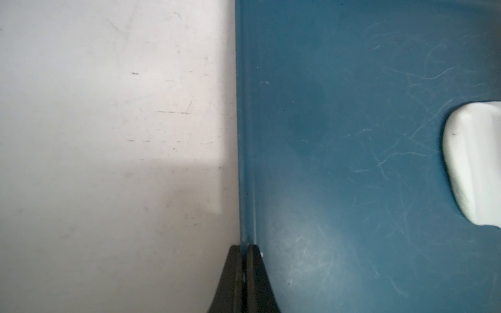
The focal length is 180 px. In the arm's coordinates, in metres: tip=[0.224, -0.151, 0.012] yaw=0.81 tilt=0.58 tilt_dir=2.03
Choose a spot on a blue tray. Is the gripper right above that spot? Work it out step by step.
Blue tray: pixel (355, 75)
Going straight down, the gripper lands at: (247, 252)
Gap right in the image ≈ 0.070 m
Gap up in the image ≈ 0.097 m
Image right, in the arm's axes = (cos(yaw), sin(yaw)) = (cos(0.81), sin(0.81)) = (0.689, 0.724)
Image up, in the arm's axes = (-sin(yaw), cos(yaw)) = (-0.724, 0.689)
Move = gap right · image right + gap up · image up = 0.070 · (0.689, 0.724) + 0.097 · (-0.724, 0.689) = (-0.022, 0.118) m
Goal = tip + move = (0.224, -0.151) + (-0.022, 0.118) = (0.202, -0.033) m
Length of the move = √((-0.022)² + 0.118²) = 0.120 m
Lined up (within 0.02 m)? 0.120 ≥ 0.02, so no
